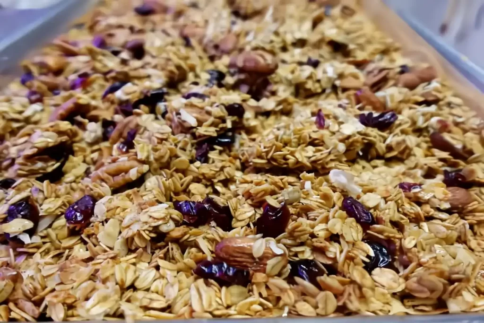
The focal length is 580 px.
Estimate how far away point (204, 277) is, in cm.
17.1
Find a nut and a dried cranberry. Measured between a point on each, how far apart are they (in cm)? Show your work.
Nut: at (245, 253), depth ≈ 17.3 cm
Dried cranberry: at (222, 273), depth ≈ 16.9 cm
Difference across the image ≈ 0.9 cm
Depth difference = 17.3 - 16.9 = 0.4 cm
Distance = sqrt(difference across the image^2 + depth difference^2) = sqrt(0.9^2 + 0.4^2) = 1.0 cm
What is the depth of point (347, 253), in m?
0.173
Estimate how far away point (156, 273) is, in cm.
17.4
